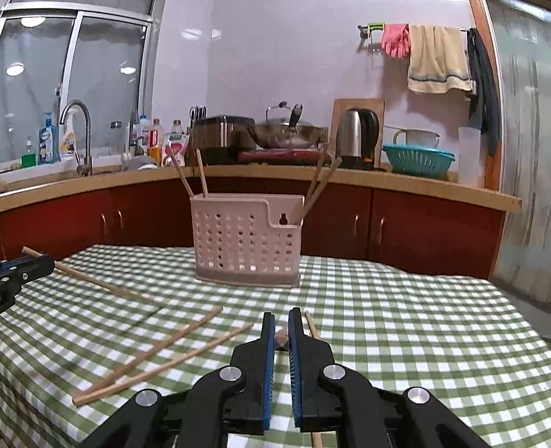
The picture puts point (319,245) at a depth of 0.823 meters.
The Euclidean distance from point (507,333) to point (104,127) measures 1.898 meters.
The estimated depth of point (321,384) from the camera is 0.068 meters.
Along the optical axis, point (151,166) is offset behind point (188,311) by 0.710 meters.
For point (179,266) versus point (507,333), closer to the camera is point (507,333).
